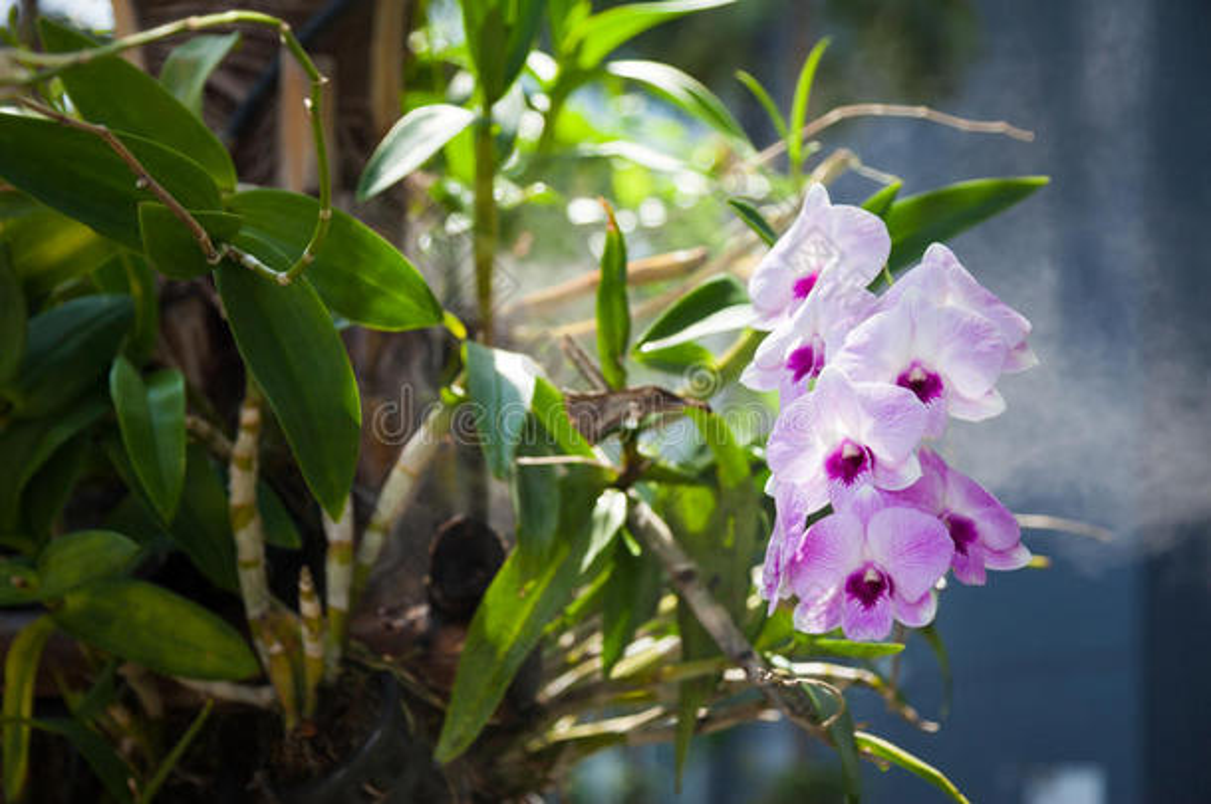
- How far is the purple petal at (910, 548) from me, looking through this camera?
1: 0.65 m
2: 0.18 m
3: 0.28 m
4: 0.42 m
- 1
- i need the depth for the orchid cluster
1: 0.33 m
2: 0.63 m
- 2
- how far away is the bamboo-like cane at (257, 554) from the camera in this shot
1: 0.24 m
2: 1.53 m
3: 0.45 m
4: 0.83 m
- 4
